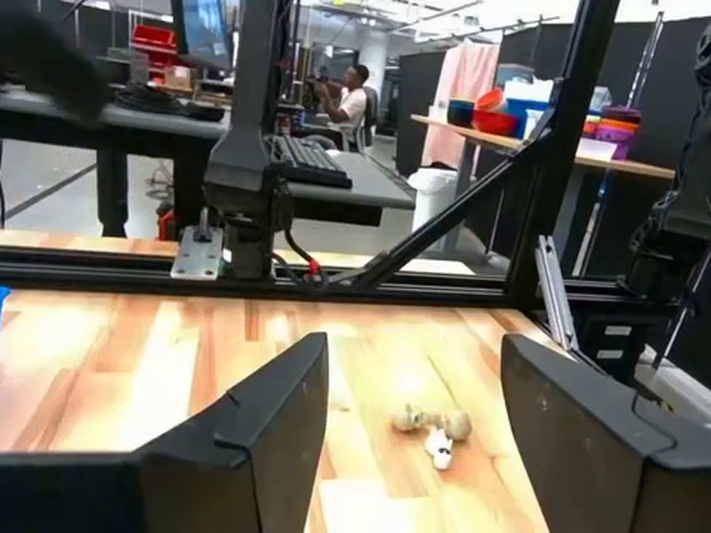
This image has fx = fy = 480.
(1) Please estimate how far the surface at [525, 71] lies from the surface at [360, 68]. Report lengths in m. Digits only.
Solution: 1.710
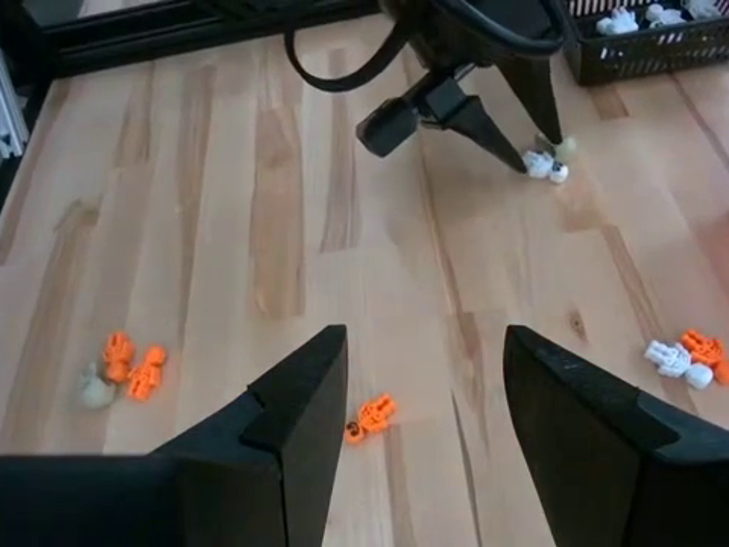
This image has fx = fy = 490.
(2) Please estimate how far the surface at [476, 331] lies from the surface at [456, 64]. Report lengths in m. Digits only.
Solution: 0.165
